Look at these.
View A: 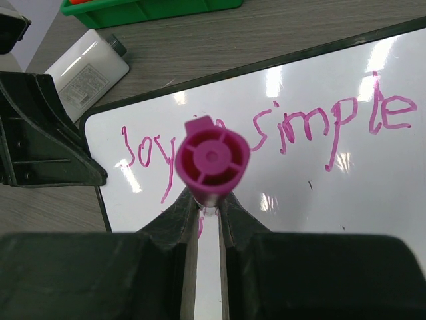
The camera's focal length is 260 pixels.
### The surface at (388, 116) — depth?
14.7 centimeters

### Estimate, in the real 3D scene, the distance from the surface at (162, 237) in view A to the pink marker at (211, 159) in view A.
3.0 centimeters

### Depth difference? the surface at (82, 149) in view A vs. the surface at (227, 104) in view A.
5.7 centimeters

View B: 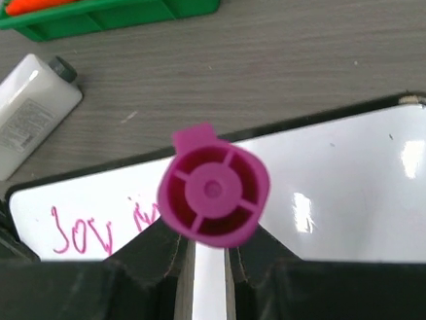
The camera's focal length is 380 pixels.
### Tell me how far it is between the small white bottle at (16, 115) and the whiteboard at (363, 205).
42.4 centimeters

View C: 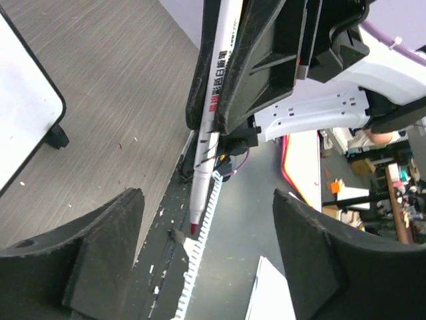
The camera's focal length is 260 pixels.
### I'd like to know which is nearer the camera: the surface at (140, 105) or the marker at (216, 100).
the marker at (216, 100)

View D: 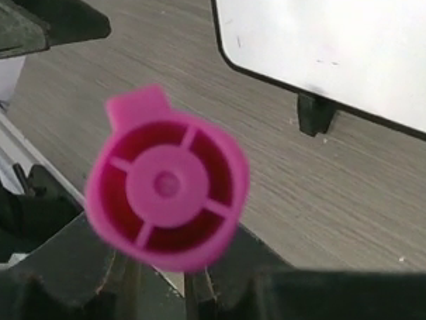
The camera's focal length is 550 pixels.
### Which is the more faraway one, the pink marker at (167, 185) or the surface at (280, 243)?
the surface at (280, 243)

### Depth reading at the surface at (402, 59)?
30.8 centimeters

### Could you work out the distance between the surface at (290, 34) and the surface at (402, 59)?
8.5 centimeters

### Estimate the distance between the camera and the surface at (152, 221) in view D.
6.6 centimeters

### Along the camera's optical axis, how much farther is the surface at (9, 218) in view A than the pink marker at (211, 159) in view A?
36.9 centimeters

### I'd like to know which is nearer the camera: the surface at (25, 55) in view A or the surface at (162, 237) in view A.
the surface at (162, 237) in view A

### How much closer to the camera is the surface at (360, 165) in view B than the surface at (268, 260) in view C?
48.9 centimeters

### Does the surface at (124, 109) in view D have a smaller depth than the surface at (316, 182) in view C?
yep

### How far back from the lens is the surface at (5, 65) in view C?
26.7 centimeters

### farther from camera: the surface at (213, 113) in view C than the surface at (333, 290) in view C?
yep

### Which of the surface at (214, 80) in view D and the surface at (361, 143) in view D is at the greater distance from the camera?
the surface at (214, 80) in view D

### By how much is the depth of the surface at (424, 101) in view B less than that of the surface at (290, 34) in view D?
20.7 centimeters

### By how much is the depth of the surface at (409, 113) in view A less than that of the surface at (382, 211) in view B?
3.4 centimeters

